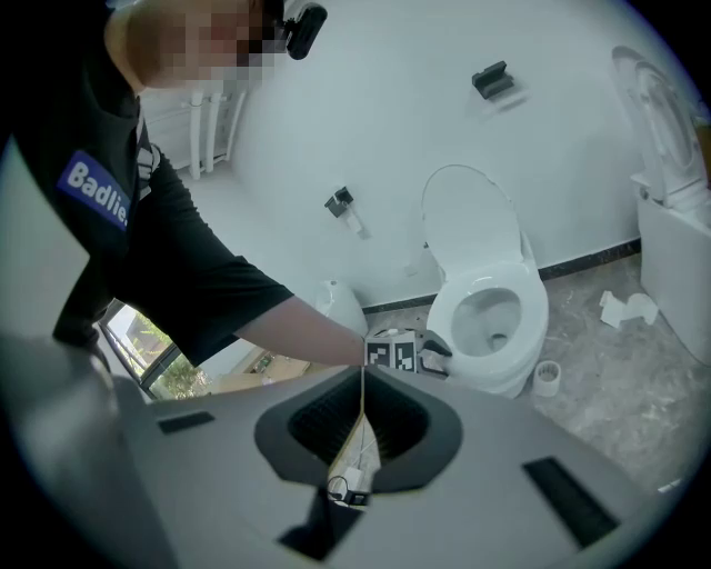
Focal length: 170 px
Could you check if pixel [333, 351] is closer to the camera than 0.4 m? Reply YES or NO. YES
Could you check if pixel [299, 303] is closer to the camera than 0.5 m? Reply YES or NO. YES
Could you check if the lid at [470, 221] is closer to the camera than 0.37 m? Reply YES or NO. NO
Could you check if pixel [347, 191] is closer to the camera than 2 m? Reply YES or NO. YES
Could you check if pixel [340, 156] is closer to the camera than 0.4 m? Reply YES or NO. NO
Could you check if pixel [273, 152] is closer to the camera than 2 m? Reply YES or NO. YES
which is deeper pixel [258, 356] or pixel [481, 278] Pixel [258, 356]
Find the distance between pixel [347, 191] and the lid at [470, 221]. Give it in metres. 0.807 m
